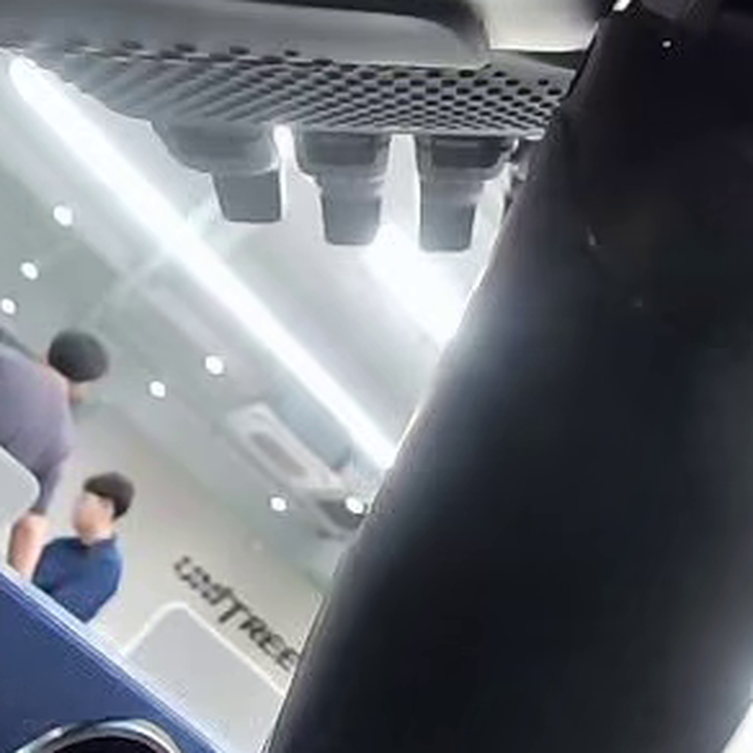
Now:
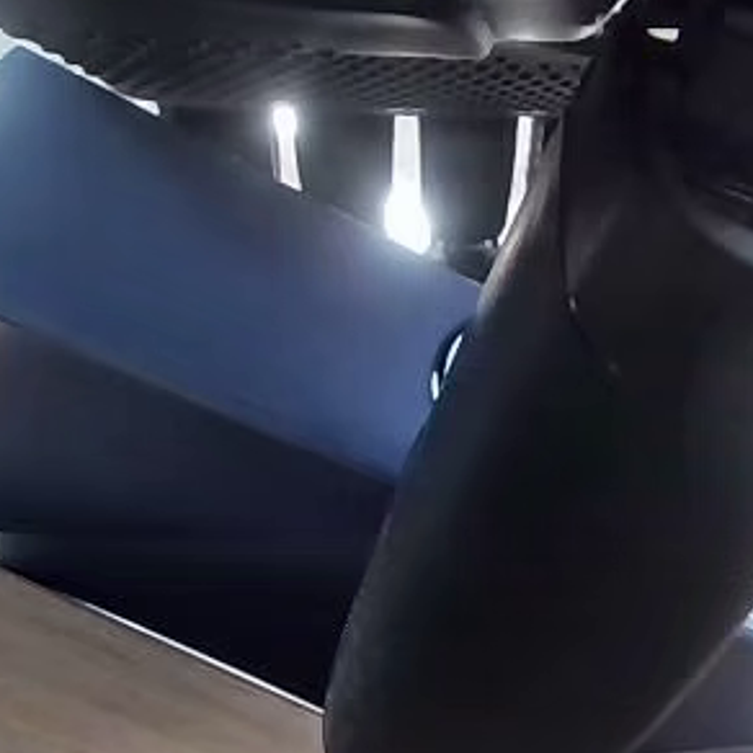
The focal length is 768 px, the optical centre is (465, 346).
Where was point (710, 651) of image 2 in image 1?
on the gripper
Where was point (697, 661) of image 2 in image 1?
on the gripper
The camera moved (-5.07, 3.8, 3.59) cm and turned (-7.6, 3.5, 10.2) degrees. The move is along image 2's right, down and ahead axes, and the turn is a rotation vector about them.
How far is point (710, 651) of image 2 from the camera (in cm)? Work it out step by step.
In image 1: it moves with the camera, so can't triangulate
Depth: about 6.0 cm
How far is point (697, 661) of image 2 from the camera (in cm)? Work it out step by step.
In image 1: it moves with the camera, so can't triangulate
Depth: about 6.0 cm
